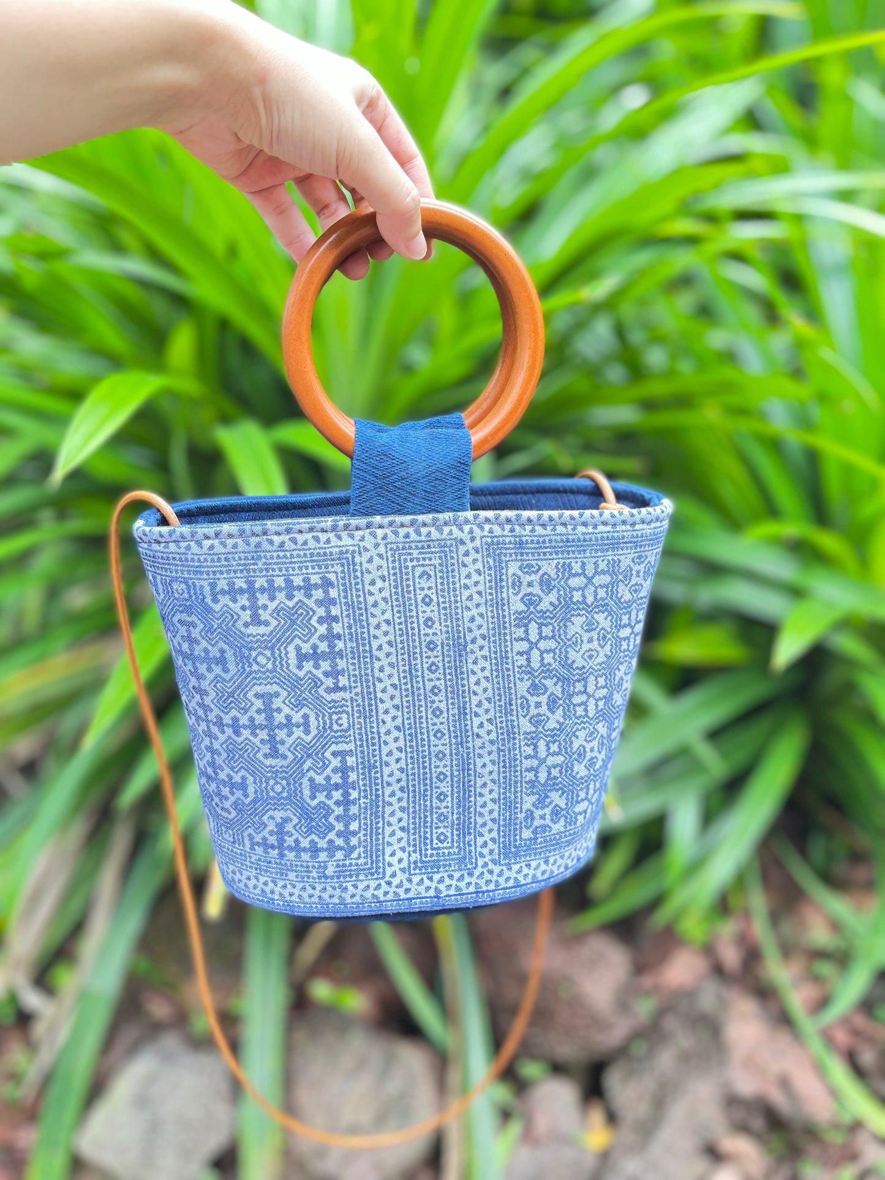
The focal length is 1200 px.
- Which is the far one, the stone seen at [565, 986] or the handbag seen at [402, 655]?
- The stone.
- Checking: how far is the spot at pixel [314, 975] from my camera right now?
- ~109.7 cm.
- Measure the straight-line distance from the spot at pixel [107, 35] to the stone seen at [565, 986].
- ~86.0 cm.
- Give me the range from the camera to the round wooden handle seen at [508, 293].
- ~51.1 cm.
- what is distance between the handbag seen at [402, 655] and the spot at pixel [394, 678]
- ~1.1 cm.
- Compare the depth of the spot at pixel [460, 744] and the spot at pixel [107, 35]. Which is farther?
- The spot at pixel [460, 744].
